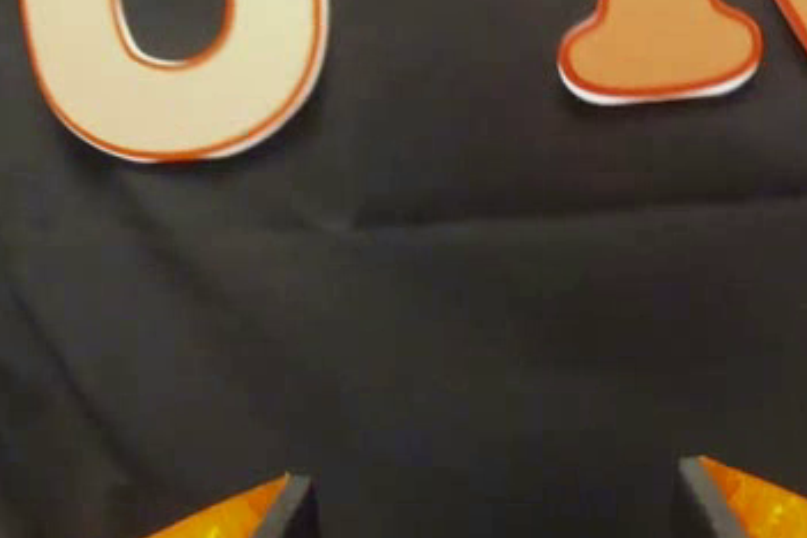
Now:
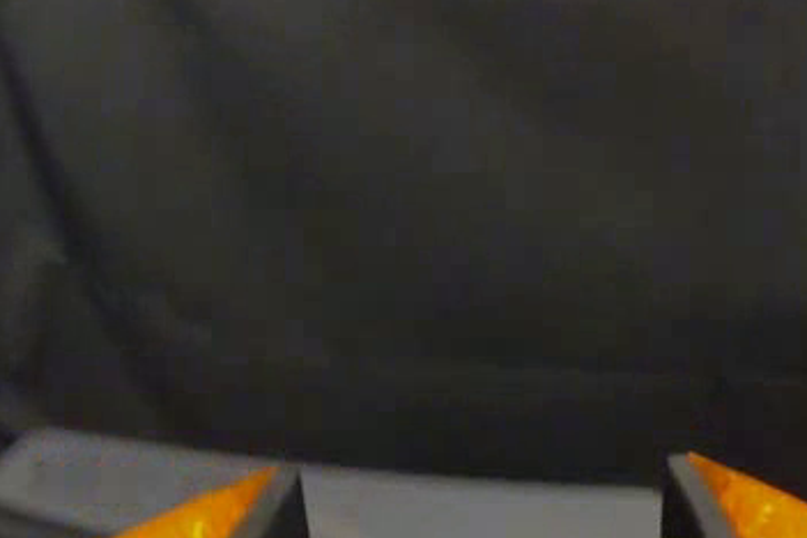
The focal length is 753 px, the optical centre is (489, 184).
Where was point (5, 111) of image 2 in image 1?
[42, 365]
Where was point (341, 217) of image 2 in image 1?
[409, 480]
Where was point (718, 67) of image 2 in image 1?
[803, 310]
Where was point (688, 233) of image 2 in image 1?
[778, 471]
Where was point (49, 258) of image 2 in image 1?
[121, 497]
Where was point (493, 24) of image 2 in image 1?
[542, 291]
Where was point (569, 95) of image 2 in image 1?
[637, 357]
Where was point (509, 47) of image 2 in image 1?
[564, 314]
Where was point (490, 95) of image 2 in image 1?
[550, 364]
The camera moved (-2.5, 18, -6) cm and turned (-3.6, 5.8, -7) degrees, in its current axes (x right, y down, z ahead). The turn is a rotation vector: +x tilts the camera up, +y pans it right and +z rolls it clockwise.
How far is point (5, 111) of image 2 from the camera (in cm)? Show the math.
In image 1: (42, 365)
Lens distortion: too large to triangulate
Depth ≈ 61.5 cm
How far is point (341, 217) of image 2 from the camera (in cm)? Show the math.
In image 1: (409, 480)
Lens distortion: too large to triangulate
Depth ≈ 58.9 cm
